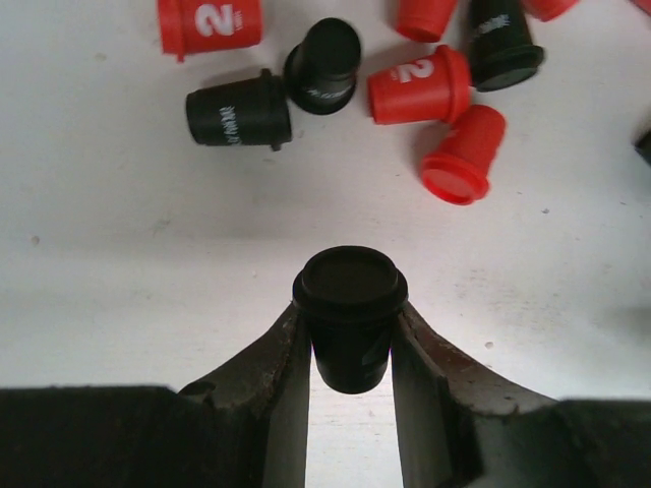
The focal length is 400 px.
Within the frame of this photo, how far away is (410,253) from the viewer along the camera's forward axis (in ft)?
0.727

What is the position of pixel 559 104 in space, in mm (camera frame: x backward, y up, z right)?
(-223, 80, 132)

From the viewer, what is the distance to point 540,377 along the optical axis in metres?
0.246

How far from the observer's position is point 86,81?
0.611ft

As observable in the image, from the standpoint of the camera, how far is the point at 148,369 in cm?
20.9

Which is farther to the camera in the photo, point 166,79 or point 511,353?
point 511,353

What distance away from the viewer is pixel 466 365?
0.286 ft

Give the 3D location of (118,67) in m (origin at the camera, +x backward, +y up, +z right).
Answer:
(-0.187, 0.085, -0.099)

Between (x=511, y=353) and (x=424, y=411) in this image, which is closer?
(x=424, y=411)

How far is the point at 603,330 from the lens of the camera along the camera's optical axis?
0.248 m

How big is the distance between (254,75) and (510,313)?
0.195 m

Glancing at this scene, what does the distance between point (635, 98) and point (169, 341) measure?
29.6cm

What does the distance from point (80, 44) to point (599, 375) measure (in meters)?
0.346

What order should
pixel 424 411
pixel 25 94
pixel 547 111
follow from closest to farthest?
pixel 424 411
pixel 25 94
pixel 547 111

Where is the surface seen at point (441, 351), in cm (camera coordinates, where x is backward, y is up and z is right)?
(-9.6, -2.6, 2.8)

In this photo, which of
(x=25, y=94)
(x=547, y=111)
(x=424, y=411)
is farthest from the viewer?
(x=547, y=111)

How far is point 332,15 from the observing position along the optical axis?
0.198 m

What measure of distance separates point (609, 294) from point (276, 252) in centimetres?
20.7

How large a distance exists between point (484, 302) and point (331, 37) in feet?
0.542

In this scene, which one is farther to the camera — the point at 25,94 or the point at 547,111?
the point at 547,111

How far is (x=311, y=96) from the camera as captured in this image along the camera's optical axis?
0.183m

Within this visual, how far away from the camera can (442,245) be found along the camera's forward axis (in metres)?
0.224
